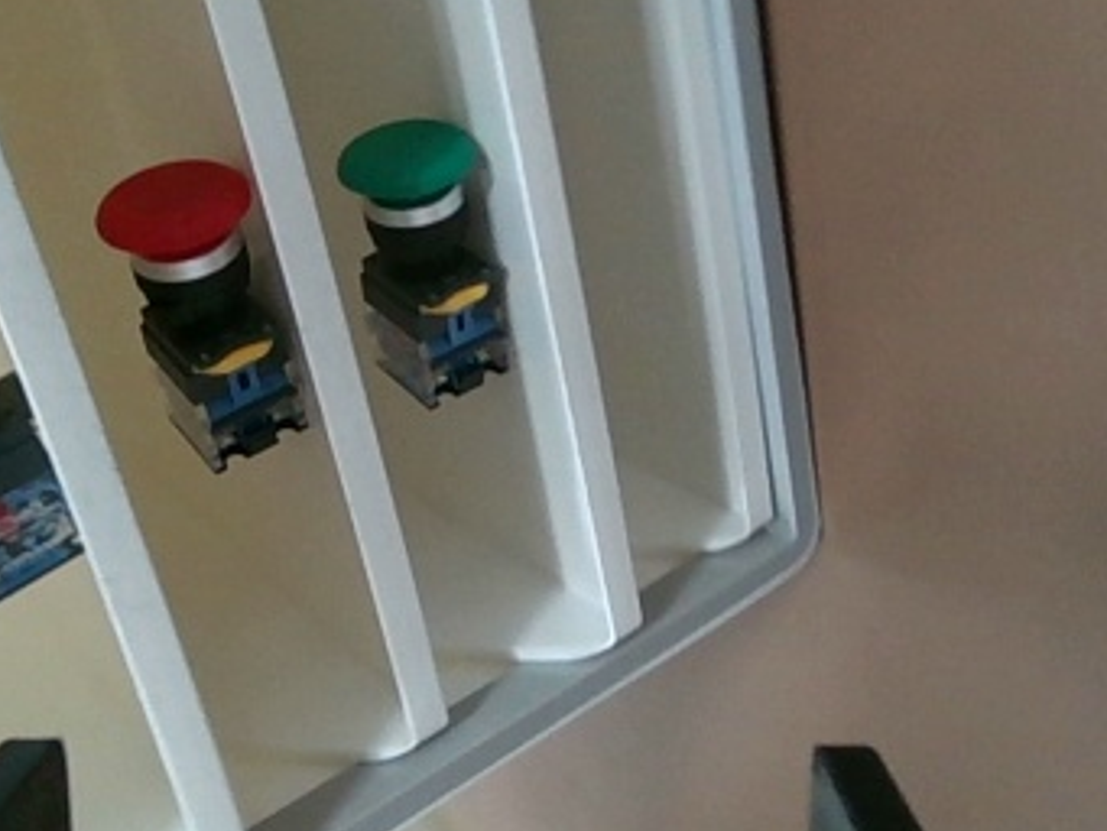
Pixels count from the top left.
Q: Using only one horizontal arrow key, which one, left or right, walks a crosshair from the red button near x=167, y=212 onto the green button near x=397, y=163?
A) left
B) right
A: B)
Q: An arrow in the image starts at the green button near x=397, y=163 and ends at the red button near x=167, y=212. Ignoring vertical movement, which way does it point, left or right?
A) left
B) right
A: A)
